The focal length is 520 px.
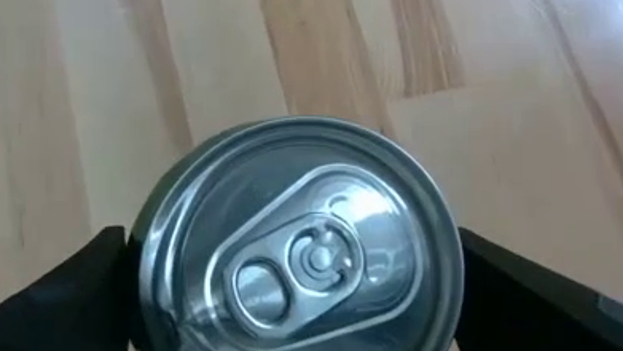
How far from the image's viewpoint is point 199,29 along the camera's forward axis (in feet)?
0.748

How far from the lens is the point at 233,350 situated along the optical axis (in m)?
0.083

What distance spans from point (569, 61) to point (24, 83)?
0.251 meters

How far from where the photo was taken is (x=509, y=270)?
89 millimetres

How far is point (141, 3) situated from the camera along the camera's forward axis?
22.6 cm

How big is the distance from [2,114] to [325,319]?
0.179m

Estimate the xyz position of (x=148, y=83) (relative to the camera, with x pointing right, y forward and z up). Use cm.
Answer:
(-7.0, 21.7, 3.9)

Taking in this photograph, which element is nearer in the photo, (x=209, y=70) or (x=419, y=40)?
(x=209, y=70)

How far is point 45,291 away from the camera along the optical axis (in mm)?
73

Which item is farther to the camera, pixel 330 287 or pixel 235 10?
pixel 235 10

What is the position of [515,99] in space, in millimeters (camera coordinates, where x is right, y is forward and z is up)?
(93, 251, 35)

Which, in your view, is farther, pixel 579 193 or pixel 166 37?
pixel 579 193

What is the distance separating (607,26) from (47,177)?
0.274m

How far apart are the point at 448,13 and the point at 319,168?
0.191 meters

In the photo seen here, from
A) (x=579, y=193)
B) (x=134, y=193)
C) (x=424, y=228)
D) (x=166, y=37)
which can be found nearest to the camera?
(x=424, y=228)

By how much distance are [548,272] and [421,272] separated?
2.0 centimetres

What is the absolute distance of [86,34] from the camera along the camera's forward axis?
0.217 metres

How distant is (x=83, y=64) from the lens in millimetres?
213

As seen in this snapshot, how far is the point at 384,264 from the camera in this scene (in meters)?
0.092

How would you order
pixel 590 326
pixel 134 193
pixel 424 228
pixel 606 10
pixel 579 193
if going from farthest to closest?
1. pixel 606 10
2. pixel 579 193
3. pixel 134 193
4. pixel 424 228
5. pixel 590 326

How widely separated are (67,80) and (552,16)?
0.760ft

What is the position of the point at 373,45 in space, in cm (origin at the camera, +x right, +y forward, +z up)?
(2.8, 24.3, 6.0)

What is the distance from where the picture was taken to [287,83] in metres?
0.230
